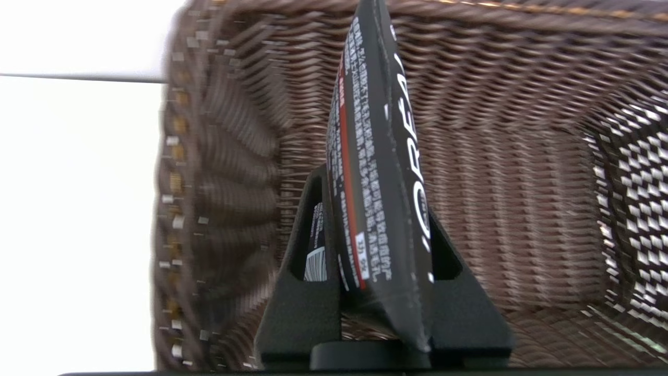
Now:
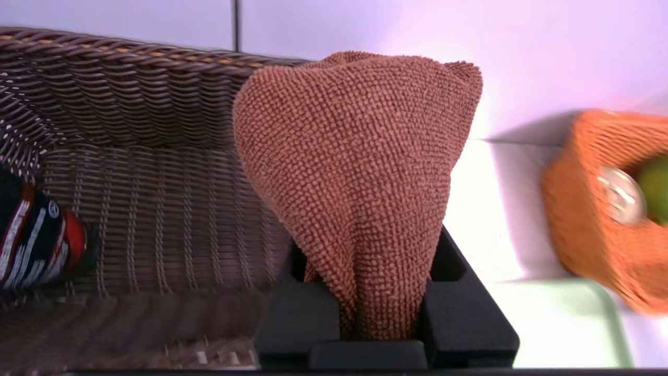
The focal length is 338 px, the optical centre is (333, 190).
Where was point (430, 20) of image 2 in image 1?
out of view
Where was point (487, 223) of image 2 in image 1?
out of view
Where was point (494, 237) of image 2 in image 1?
out of view
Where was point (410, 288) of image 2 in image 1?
moved
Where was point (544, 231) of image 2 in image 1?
out of view
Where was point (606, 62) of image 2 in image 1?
out of view
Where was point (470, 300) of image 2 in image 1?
on the gripper
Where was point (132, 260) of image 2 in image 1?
hidden
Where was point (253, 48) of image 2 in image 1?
out of view
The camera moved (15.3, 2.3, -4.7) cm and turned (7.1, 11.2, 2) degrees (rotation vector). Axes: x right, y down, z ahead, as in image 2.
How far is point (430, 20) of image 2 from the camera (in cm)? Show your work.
In image 1: out of view, so can't triangulate
Estimated depth ≈ 22.7 cm
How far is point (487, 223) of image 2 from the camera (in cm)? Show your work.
In image 1: out of view, so can't triangulate
Estimated depth ≈ 37.8 cm
